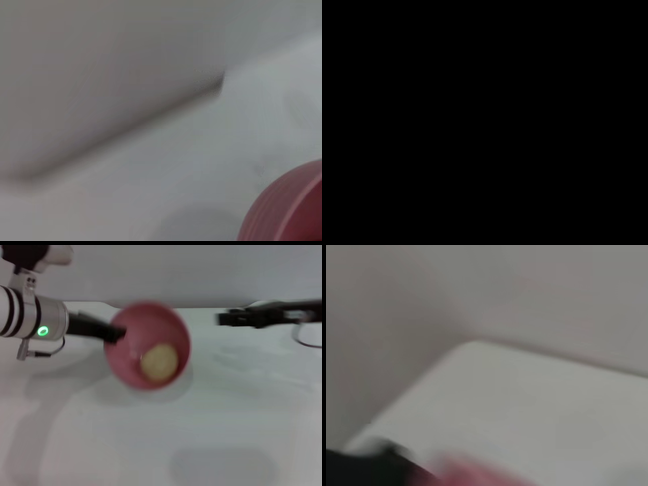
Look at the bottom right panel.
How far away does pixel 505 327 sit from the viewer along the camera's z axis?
27.77 inches

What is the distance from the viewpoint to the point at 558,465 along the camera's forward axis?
1.846 ft

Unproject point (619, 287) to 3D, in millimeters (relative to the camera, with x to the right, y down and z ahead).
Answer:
(102, -60, 529)

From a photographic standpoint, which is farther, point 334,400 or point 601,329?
point 334,400

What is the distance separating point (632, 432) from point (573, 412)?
2.81 inches

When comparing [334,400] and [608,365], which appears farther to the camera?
[334,400]

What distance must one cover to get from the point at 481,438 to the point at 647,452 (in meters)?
0.18

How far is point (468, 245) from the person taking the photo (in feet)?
2.10

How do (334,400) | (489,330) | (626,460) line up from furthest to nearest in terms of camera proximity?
(334,400), (489,330), (626,460)

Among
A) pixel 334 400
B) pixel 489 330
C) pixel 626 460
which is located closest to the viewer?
pixel 626 460

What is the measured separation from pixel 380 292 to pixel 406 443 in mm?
221

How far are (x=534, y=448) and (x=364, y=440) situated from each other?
0.24m

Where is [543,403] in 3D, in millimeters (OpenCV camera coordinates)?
(52, 35, 641)

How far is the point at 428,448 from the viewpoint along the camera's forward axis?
68.4cm

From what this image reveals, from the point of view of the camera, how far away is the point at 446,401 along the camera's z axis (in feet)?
2.42

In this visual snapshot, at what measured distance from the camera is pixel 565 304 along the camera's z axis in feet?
1.97

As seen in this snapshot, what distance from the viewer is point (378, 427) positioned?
0.77 metres

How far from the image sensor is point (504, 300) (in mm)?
667

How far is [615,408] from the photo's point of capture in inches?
22.95

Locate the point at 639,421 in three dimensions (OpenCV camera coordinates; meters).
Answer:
(0.121, 0.044, 0.554)

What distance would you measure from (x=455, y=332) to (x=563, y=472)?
11.28 inches

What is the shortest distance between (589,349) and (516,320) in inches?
3.44

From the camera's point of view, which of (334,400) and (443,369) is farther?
(334,400)
